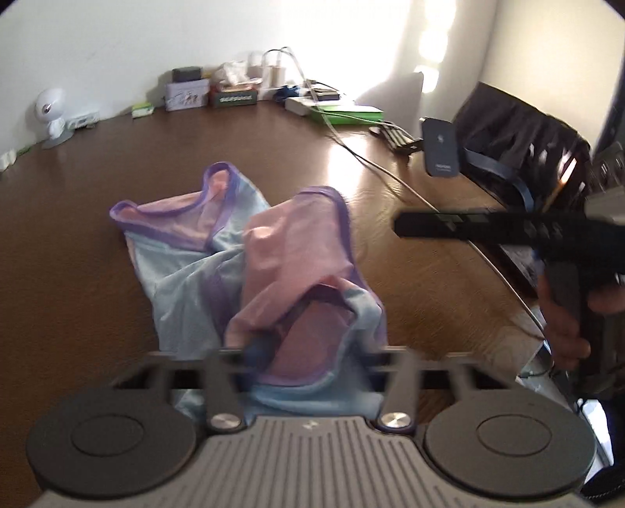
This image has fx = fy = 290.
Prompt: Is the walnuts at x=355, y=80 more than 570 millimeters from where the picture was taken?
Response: not in this picture

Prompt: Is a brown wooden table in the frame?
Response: yes

